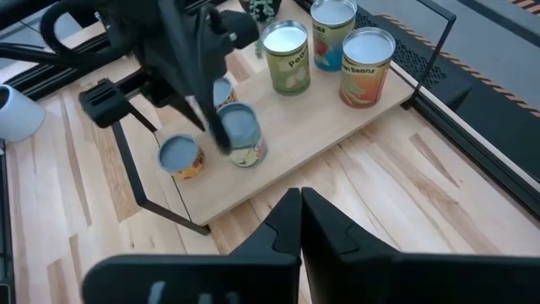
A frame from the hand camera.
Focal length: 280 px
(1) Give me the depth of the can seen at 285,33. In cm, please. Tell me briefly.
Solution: In camera coordinates, the can seen at 285,33 has a depth of 40.4 centimeters.
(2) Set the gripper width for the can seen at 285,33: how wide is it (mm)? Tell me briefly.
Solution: The breadth of the can seen at 285,33 is about 62 millimeters.
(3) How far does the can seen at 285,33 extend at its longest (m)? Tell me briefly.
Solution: Taking its longest dimension, the can seen at 285,33 measures about 0.113 meters.
